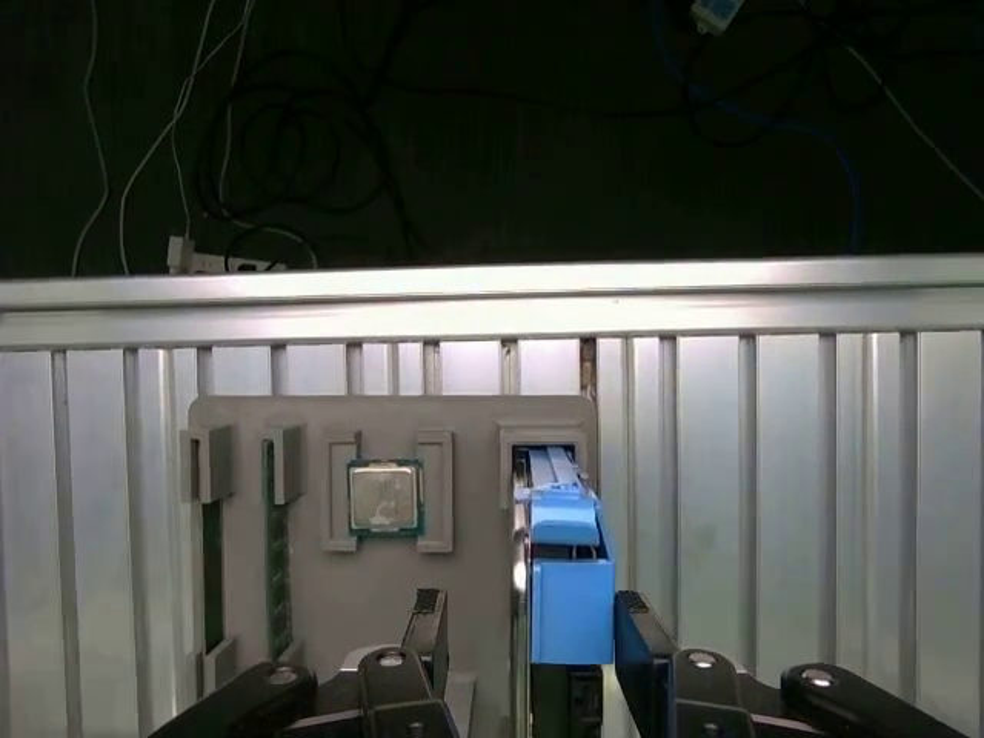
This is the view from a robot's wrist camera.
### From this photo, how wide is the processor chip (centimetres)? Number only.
3.5

